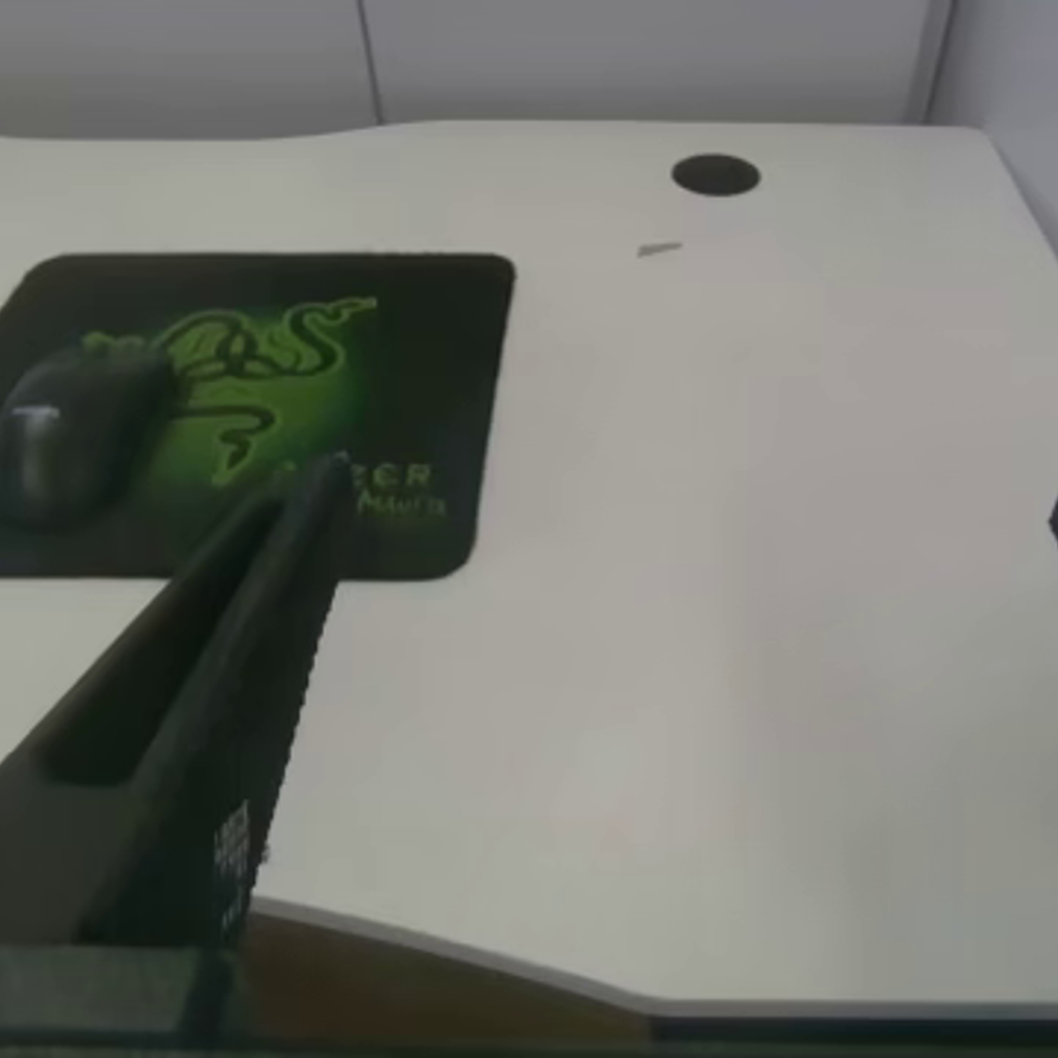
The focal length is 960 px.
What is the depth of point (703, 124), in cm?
68.3
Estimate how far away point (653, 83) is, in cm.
69.8
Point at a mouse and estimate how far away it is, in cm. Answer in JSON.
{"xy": [89, 401], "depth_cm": 41.4}
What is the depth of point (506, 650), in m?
0.366
